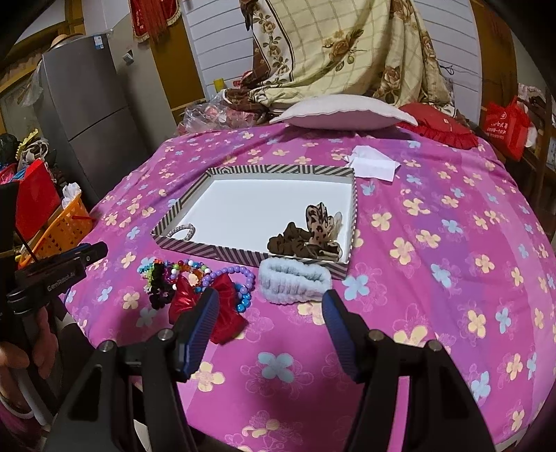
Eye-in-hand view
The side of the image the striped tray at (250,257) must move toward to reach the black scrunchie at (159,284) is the left.
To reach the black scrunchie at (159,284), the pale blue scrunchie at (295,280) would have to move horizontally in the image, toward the left.
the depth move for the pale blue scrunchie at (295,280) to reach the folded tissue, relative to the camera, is farther
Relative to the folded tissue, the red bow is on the left in the image.
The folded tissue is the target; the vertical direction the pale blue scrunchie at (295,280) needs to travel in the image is up.
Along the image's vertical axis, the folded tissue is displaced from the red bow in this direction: up.
